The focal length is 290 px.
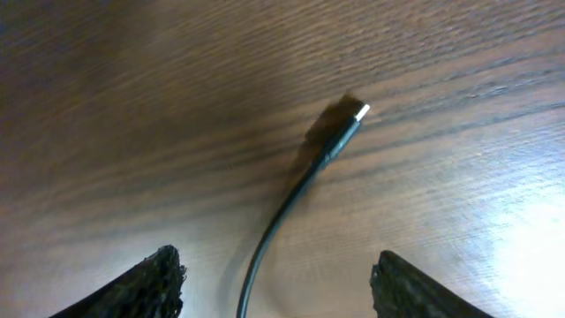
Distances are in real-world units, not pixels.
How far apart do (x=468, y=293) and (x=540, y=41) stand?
0.110 metres

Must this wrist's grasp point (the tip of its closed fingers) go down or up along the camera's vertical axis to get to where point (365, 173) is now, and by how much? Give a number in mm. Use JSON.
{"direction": "up", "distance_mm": 28}

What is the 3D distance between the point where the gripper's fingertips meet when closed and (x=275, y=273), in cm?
5.8

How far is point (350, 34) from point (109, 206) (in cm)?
15.0

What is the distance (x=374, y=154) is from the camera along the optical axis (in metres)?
0.125

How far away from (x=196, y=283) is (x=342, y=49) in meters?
0.140

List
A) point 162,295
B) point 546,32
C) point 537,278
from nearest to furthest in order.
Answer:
1. point 162,295
2. point 546,32
3. point 537,278

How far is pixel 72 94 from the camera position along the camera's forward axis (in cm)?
14.5

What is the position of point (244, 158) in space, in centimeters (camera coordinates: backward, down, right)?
(-13.6, 0.0, -1.7)

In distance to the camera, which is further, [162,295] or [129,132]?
[129,132]

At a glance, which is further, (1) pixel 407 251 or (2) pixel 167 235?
(2) pixel 167 235

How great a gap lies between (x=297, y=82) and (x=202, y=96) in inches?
1.75

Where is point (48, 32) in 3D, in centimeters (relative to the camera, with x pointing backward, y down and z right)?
(-14.0, -6.2, -11.4)

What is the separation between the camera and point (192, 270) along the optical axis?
156 mm

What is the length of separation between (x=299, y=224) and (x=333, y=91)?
64 mm

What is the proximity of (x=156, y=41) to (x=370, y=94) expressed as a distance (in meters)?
0.099

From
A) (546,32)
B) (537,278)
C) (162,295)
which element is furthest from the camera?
(537,278)

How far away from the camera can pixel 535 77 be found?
10.9 centimetres

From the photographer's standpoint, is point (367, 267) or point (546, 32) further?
point (367, 267)

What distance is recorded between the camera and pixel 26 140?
0.157m

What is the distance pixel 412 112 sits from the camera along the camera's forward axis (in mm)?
119

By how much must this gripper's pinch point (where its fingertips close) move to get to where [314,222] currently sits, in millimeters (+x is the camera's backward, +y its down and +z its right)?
(-43, -4, 17)

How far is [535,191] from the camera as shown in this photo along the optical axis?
11.7 centimetres

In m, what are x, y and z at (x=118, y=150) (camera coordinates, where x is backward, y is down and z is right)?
(-0.148, -0.004, -0.083)

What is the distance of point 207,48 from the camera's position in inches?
5.04

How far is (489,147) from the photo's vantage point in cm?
11.7

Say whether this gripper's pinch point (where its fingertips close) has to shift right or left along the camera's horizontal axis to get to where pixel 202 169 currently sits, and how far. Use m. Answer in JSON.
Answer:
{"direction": "left", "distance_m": 0.038}
